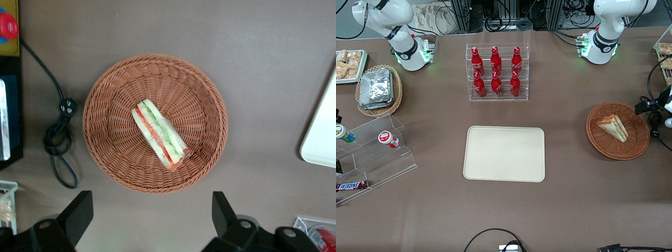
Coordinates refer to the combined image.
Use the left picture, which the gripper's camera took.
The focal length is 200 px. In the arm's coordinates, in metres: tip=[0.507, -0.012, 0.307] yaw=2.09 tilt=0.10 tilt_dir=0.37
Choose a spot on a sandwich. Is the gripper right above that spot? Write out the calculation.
Sandwich: pixel (161, 134)
Where the gripper would land: (164, 125)
Error right in the image: about -0.006 m
Error up in the image: about -0.014 m
Image right, in the arm's axes = (cos(yaw), sin(yaw)) = (cos(2.09), sin(2.09)) = (-0.496, 0.868)
Image up, in the arm's axes = (-sin(yaw), cos(yaw)) = (-0.868, -0.496)
Move = error right * image right + error up * image up = -0.006 * (-0.496, 0.868) + (-0.014) * (-0.868, -0.496) = (0.015, 0.002) m
Goal = tip + move = (0.507, -0.012) + (0.015, 0.002) = (0.522, -0.010) m
Distance to move = sqrt(0.015^2 + 0.002^2) = 0.015 m
Lined up (within 0.02 m)? 0.015 < 0.02, so yes
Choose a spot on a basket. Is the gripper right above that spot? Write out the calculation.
Basket: pixel (115, 134)
Where the gripper would land: (164, 125)
Error right in the image: about -0.111 m
Error up in the image: about -0.038 m
Image right, in the arm's axes = (cos(yaw), sin(yaw)) = (cos(2.09), sin(2.09)) = (-0.496, 0.868)
Image up, in the arm's axes = (-sin(yaw), cos(yaw)) = (-0.868, -0.496)
Move = error right * image right + error up * image up = -0.111 * (-0.496, 0.868) + (-0.038) * (-0.868, -0.496) = (0.088, -0.077) m
Goal = tip + move = (0.507, -0.012) + (0.088, -0.077) = (0.595, -0.089) m
Distance to move = sqrt(0.088^2 + (-0.077)^2) = 0.117 m
Lined up (within 0.02 m)? 0.117 >= 0.02, so no
